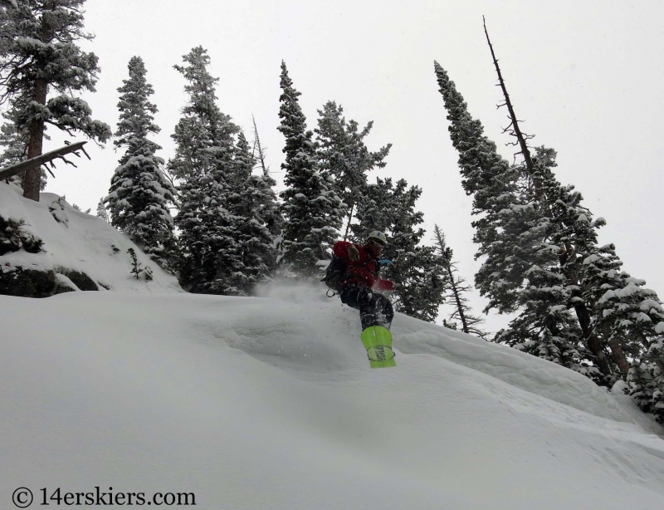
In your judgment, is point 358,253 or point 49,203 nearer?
point 358,253

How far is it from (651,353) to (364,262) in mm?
6940

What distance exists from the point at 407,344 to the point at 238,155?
72.3 feet

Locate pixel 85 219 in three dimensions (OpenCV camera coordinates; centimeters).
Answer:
(-1289, -185, 2036)

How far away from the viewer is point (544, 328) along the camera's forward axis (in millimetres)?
15289

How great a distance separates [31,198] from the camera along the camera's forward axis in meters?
16.8

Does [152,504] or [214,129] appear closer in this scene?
[152,504]

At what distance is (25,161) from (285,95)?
502 inches

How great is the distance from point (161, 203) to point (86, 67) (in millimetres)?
7358

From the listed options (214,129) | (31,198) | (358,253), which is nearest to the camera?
(358,253)

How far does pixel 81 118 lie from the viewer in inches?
723

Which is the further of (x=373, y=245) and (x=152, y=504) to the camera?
(x=373, y=245)

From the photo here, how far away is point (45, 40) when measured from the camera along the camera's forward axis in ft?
60.5

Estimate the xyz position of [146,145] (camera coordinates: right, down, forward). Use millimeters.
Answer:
(-11094, -6527, 23250)

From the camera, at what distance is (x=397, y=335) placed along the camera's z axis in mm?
7734

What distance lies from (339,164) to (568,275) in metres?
13.4

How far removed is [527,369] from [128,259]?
18.6m

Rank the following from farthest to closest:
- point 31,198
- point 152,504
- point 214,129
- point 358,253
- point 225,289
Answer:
point 214,129 → point 225,289 → point 31,198 → point 358,253 → point 152,504

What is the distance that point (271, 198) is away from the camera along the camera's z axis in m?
26.4

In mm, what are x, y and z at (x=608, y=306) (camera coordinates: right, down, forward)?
(7276, 1342, 10219)

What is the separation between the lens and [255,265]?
24.3 metres

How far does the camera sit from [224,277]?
23438mm

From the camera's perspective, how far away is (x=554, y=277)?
15742 millimetres
